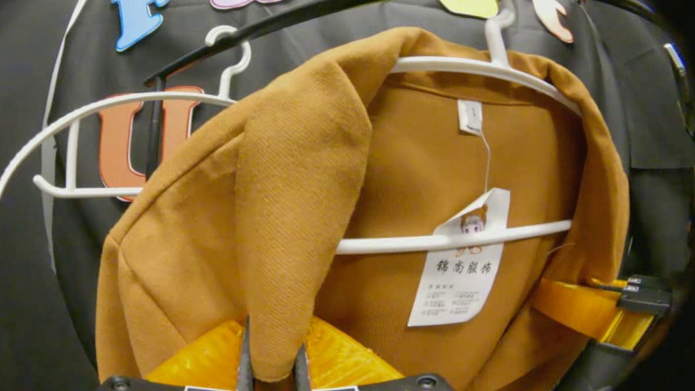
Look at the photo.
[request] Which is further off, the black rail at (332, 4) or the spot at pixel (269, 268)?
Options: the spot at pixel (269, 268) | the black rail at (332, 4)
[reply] the black rail at (332, 4)
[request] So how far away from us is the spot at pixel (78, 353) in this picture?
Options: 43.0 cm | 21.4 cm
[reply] 43.0 cm
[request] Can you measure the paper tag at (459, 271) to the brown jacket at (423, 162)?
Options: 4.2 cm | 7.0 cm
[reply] 7.0 cm
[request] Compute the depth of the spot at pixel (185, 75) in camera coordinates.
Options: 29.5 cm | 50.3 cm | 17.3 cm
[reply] 50.3 cm
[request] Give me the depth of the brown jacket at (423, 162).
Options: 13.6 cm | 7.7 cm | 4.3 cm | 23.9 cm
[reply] 13.6 cm
